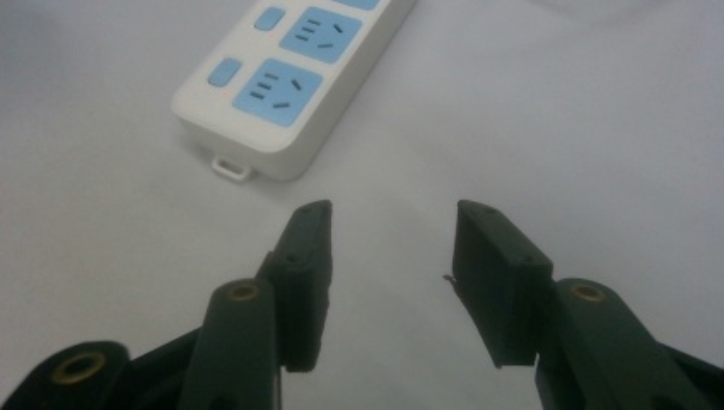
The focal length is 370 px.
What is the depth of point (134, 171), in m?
0.200
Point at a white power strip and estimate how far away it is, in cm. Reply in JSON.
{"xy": [262, 99], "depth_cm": 17.8}
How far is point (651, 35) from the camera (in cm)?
22.1
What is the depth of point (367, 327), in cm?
16.0
